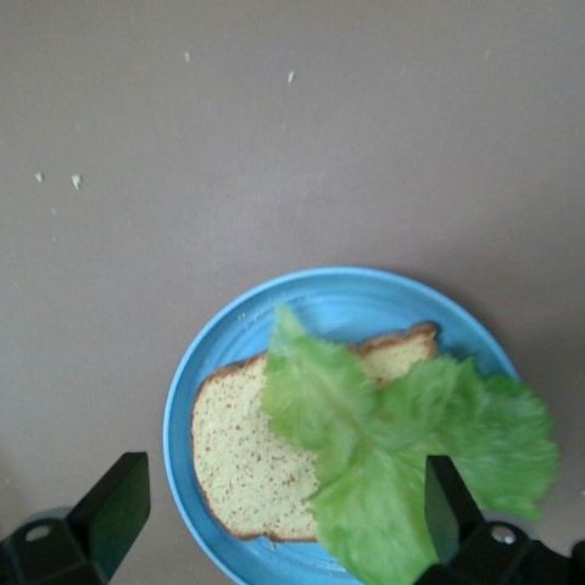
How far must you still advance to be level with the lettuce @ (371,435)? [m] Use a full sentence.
Ignoring sideways offset, the lettuce @ (371,435) is ahead of the fingertips along the gripper's axis by 0.067 meters.

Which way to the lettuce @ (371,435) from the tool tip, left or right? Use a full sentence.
In this image, the lettuce @ (371,435) sits on the gripper's right.

